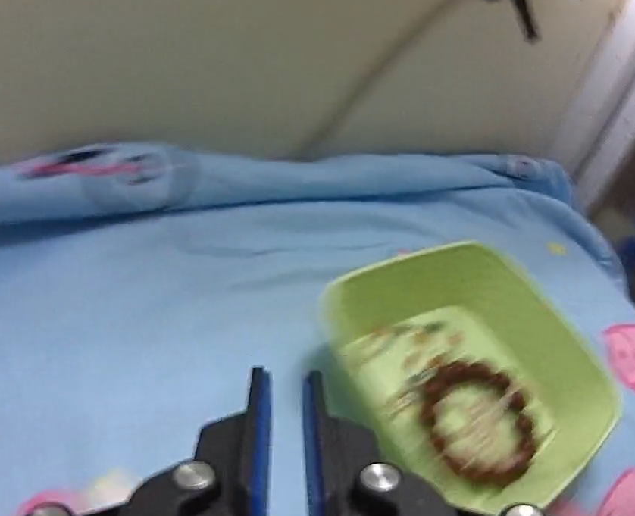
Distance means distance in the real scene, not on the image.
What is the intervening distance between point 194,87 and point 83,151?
0.090 m

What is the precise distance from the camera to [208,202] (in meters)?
0.333

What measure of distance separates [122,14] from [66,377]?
0.725ft

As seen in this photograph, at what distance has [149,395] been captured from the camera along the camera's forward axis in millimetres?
236

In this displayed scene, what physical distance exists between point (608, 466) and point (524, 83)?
1.301 feet

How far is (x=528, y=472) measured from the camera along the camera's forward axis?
0.813ft

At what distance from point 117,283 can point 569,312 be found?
1.258 feet

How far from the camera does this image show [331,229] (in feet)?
1.206

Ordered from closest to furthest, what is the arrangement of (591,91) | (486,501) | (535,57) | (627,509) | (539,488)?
(539,488) → (486,501) → (627,509) → (535,57) → (591,91)

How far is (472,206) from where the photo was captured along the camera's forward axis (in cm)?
45.8

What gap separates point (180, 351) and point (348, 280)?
10.7cm

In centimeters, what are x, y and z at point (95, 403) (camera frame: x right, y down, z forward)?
(-11.8, 7.7, 22.2)

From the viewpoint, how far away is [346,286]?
0.271 m

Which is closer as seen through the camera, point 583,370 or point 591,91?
point 583,370

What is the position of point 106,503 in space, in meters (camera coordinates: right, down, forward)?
(-0.101, 0.118, 0.187)

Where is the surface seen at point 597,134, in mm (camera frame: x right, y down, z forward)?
(383, -171, 541)

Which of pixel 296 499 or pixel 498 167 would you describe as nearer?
pixel 296 499

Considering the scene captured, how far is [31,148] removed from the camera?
0.899ft

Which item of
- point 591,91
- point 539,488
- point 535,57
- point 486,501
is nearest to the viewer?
point 539,488

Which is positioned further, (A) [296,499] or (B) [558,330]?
(B) [558,330]

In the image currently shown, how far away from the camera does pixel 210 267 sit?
1.029 feet

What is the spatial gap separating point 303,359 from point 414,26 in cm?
28.0

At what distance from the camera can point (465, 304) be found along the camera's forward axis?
0.349m
